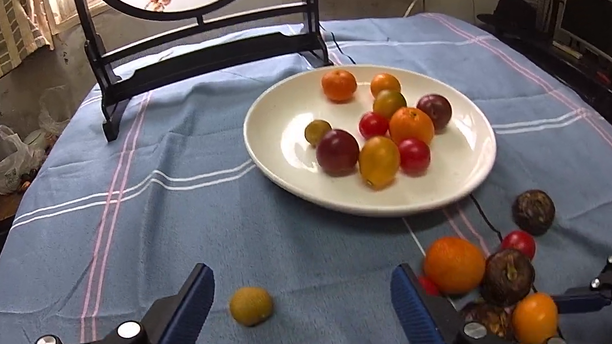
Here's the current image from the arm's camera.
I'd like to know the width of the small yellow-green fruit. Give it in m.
About 0.029 m.
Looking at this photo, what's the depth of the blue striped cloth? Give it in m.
About 0.287 m.
